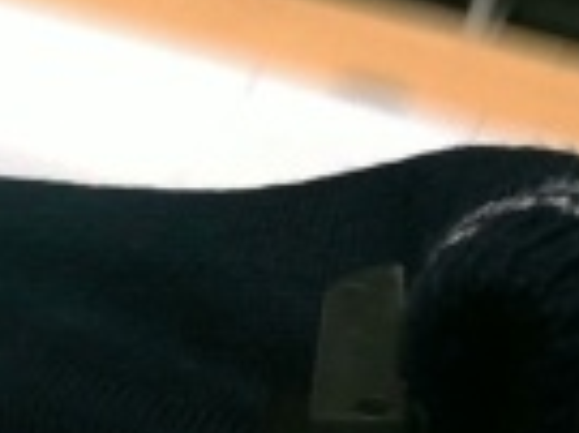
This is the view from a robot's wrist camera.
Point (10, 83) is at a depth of 32.9 cm.
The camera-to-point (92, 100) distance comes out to 32.3 cm.
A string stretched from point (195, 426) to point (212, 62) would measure 20.3 cm.
